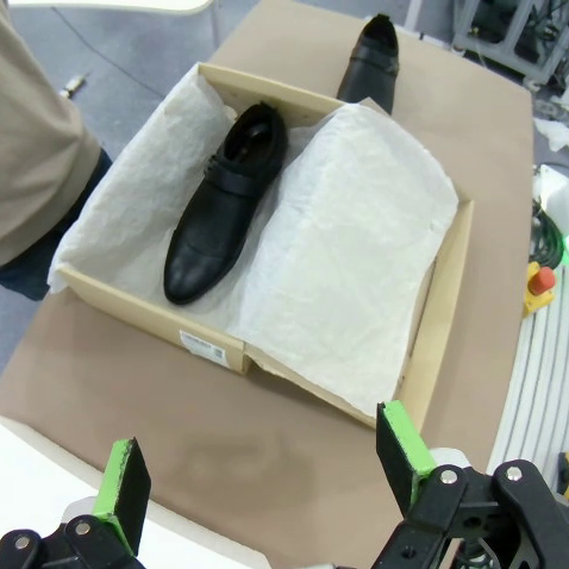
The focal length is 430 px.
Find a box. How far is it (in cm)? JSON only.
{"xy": [301, 107], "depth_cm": 52.1}
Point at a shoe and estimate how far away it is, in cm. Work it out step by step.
Position in the image: (212, 231)
Edges: (196, 192), (251, 219)
Size in pixels = sqrt((251 - 196)**2 + (219 - 192)**2) = 61 px
Actual size ~ 7.5 cm
Depth = focal length * actual size / size in pixels = 430 * 7.5 / 61 = 52.9 cm
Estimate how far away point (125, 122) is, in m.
1.792
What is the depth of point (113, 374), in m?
0.496
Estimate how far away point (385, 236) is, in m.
0.479
